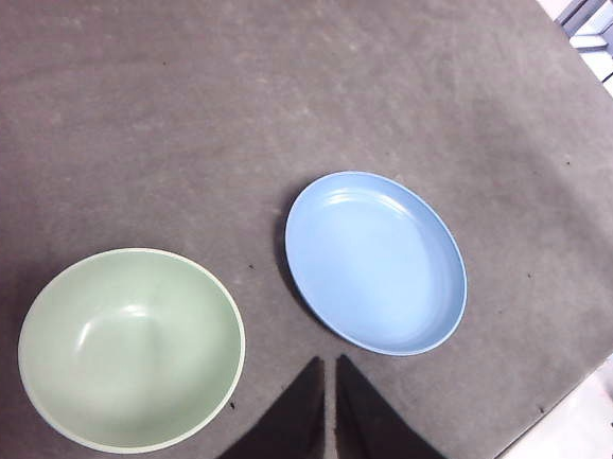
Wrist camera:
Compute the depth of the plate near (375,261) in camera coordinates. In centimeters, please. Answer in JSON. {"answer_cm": 49.2}
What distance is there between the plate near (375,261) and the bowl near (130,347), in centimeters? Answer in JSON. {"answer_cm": 24.3}
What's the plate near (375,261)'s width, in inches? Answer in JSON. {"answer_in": 7.9}
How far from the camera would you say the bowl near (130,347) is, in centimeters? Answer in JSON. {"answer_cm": 36.2}
